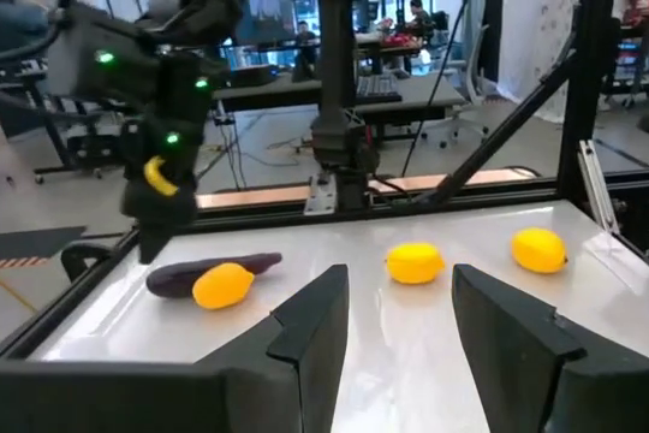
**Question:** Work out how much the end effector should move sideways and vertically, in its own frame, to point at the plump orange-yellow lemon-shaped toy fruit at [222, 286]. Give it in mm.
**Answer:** The gripper should go 183 millimeters left and 175 millimeters down.

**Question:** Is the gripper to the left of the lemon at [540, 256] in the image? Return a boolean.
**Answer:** true

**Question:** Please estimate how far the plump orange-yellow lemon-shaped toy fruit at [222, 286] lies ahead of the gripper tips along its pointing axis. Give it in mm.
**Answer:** About 308 millimeters, forward only.

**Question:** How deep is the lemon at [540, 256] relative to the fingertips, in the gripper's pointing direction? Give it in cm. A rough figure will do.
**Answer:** Around 33 centimeters forward.

